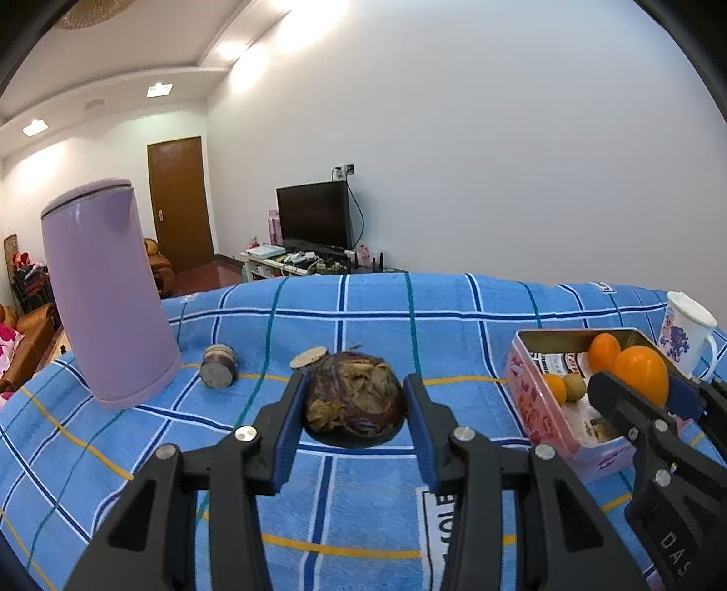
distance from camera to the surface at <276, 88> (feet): 6.1
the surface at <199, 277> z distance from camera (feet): 11.0
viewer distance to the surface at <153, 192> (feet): 9.9
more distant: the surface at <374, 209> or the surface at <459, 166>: surface at <374, 209>
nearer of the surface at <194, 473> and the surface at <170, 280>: surface at <194, 473>
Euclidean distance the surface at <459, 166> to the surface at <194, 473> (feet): 4.8
